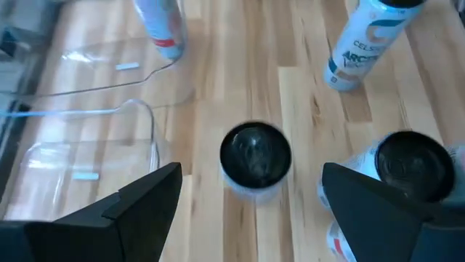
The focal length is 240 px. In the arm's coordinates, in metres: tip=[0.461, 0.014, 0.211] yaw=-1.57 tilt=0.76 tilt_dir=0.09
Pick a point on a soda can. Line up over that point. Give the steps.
Soda can: pixel (405, 161)
Where the gripper would land: (256, 195)
Gap right in the image ≈ 0.107 m
Gap up in the image ≈ 0.022 m
Image right, in the arm's axes = (cos(yaw), sin(yaw)) = (cos(-1.57), sin(-1.57)) = (0.001, -1.000)
Image up, in the arm's axes = (-sin(yaw), cos(yaw)) = (1.000, 0.001)
Move = gap right · image right + gap up · image up = 0.107 · (0.001, -1.000) + 0.022 · (1.000, 0.001) = (0.022, -0.107) m
New position = tip + move = (0.461, 0.014) + (0.022, -0.107) = (0.483, -0.093) m
Distance to move = √(0.022² + (-0.107)²) = 0.109 m
Lined up before the move (within 0.02 m)? 0.109 ≥ 0.02, so no
